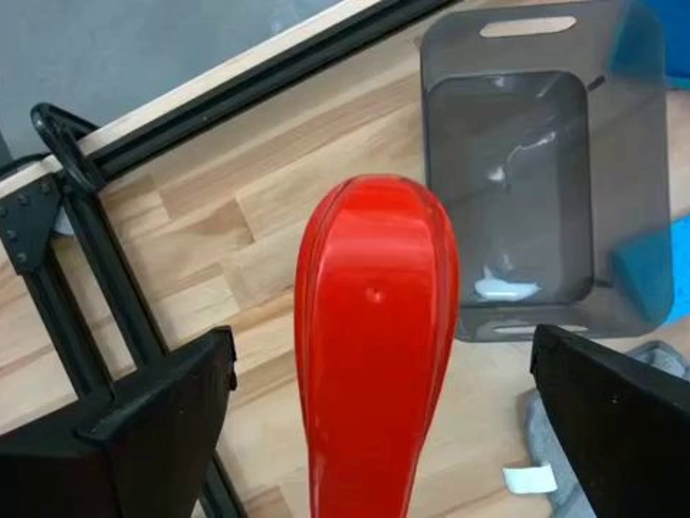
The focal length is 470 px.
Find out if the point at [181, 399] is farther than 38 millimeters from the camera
yes
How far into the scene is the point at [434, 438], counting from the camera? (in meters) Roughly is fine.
0.36 meters
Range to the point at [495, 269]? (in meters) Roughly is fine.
0.35 meters
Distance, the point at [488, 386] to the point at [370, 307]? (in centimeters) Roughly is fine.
29 centimeters
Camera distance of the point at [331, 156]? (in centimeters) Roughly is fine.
36 centimeters
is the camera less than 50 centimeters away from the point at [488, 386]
yes
